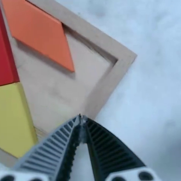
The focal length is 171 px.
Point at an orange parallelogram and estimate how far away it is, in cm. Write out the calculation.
Pixel: (40, 32)
Endpoints: (30, 47), (50, 15)
Size in pixels = sqrt((50 - 30)**2 + (47 - 15)**2) = 38 px
Physical size ~ 2.5 cm
Depth = focal length * physical size / size in pixels = 171 * 2.5 / 38 = 11.2 cm
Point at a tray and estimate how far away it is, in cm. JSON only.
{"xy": [119, 66], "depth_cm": 11.5}
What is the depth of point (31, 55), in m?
0.117
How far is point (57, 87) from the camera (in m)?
0.121
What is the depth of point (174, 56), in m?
0.115
